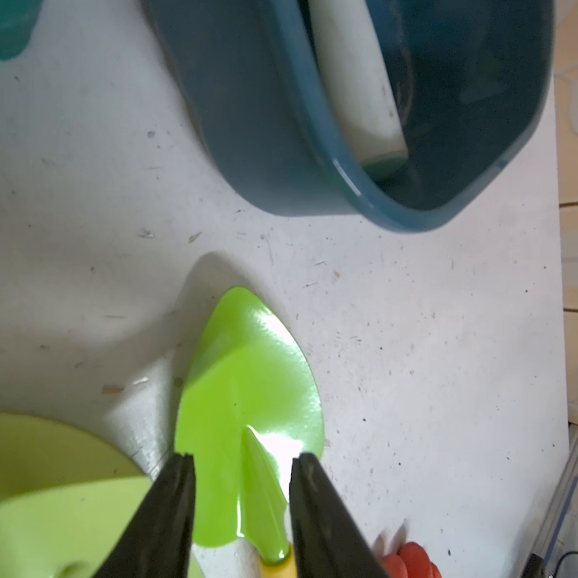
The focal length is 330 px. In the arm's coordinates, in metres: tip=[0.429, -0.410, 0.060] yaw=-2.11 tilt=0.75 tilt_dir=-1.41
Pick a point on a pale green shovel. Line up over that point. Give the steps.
Pale green shovel: pixel (5, 475)
Spot straight below the gripper: (192, 427)
Gap right in the image ~ -0.056 m
Gap up in the image ~ 0.002 m
Image right, in the arm's axes = (cos(yaw), sin(yaw)) = (cos(-2.11), sin(-2.11)) = (-0.513, -0.858)
Image up, in the arm's axes = (-sin(yaw), cos(yaw)) = (0.858, -0.513)
Move = gap right * image right + gap up * image up = -0.056 * (-0.513, -0.858) + 0.002 * (0.858, -0.513) = (0.030, 0.047) m
New position = tip + move = (0.429, -0.410) + (0.030, 0.047) = (0.459, -0.363) m
Length of the move = sqrt(0.030**2 + 0.047**2) = 0.056 m
Lined up before moving (within 0.02 m)? 0.056 >= 0.02, so no
